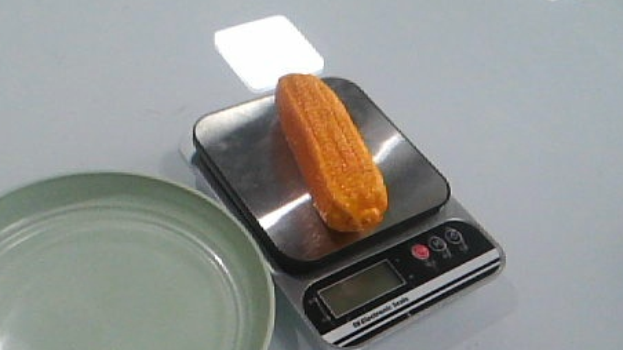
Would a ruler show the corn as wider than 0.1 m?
no
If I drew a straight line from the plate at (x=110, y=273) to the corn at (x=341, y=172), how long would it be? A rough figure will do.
approx. 0.15 m
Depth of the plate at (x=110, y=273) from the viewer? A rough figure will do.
approx. 0.42 m
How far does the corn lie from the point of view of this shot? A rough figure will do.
approx. 0.40 m
